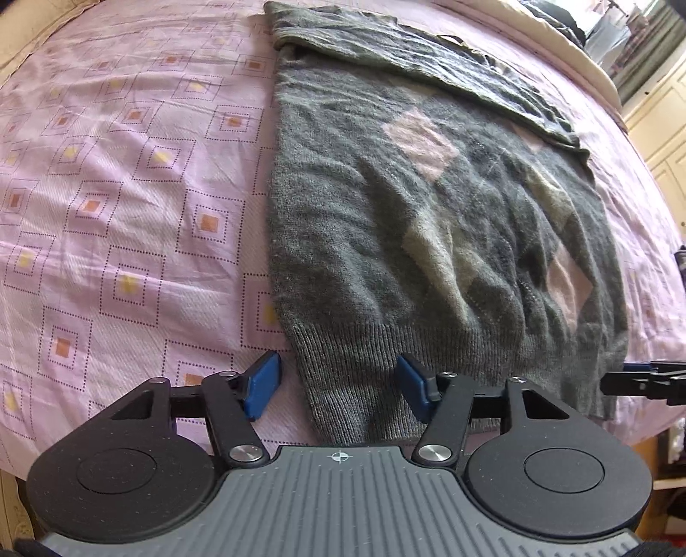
Question: Which lies at the greater depth: the grey argyle sweater at pixel <429, 223> or the spot at <141, 516>?
[A] the spot at <141, 516>
[B] the grey argyle sweater at pixel <429, 223>
Answer: [B] the grey argyle sweater at pixel <429, 223>

Question: please estimate depth for the pink bedsheet at pixel <129, 193>
[A] 6 centimetres
[B] 16 centimetres
[C] 4 centimetres
[D] 10 centimetres
Answer: [B] 16 centimetres

Question: Give the depth of the spot at <170, 187> relative to the camera.
[A] 33 centimetres
[B] 23 centimetres
[C] 11 centimetres
[D] 16 centimetres
Answer: [D] 16 centimetres

Question: Tell me the distance from the viewpoint to the spot at <219, 410>.
[A] 8 centimetres
[B] 4 centimetres
[C] 33 centimetres
[D] 16 centimetres
Answer: [A] 8 centimetres

Question: what depth is the spot at <321, 396> at
[A] 21 centimetres
[B] 10 centimetres
[C] 14 centimetres
[D] 7 centimetres
Answer: [C] 14 centimetres

Question: The pink bedsheet at pixel <129, 193> and the grey argyle sweater at pixel <429, 223>: distance?
[A] 19 centimetres
[B] 6 centimetres
[C] 10 centimetres
Answer: [A] 19 centimetres

Question: Check if the spot at <461, 167> is closer to camera than the spot at <203, 421>.
[A] No
[B] Yes
Answer: [A] No

Question: At what distance from the camera does the spot at <107, 141> appear?
[A] 16 centimetres
[B] 25 centimetres
Answer: [A] 16 centimetres

